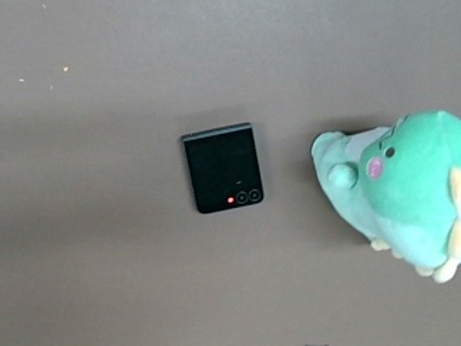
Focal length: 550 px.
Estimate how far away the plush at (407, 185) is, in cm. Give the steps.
Real span: about 12.2 cm
Edge pixels: (394, 124), (428, 275)
Span in pixels = sqrt((428 - 394)^2 + (275 - 124)^2) = 155 px
Depth = focal length * real span / span in pixels = 550 * 12.2 / 155 = 43.3 cm
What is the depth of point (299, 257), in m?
0.586
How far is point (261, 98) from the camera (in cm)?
55.2
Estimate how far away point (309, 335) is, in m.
0.603
